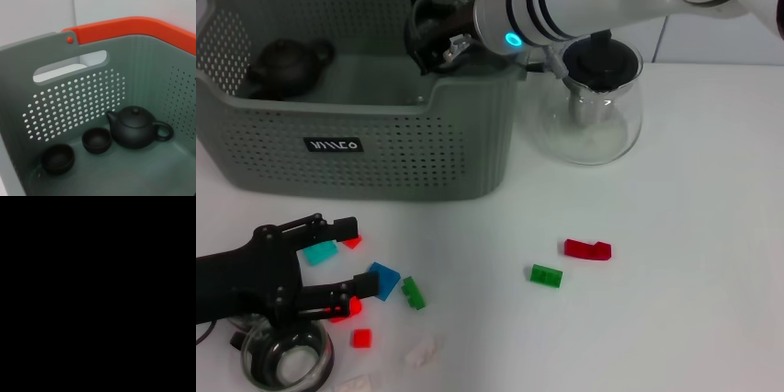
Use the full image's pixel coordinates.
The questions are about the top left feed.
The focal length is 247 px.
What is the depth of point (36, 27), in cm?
55.3
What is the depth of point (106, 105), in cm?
43.1
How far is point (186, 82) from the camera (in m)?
0.36
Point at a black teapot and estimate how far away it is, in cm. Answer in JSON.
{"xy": [134, 128], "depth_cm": 40.0}
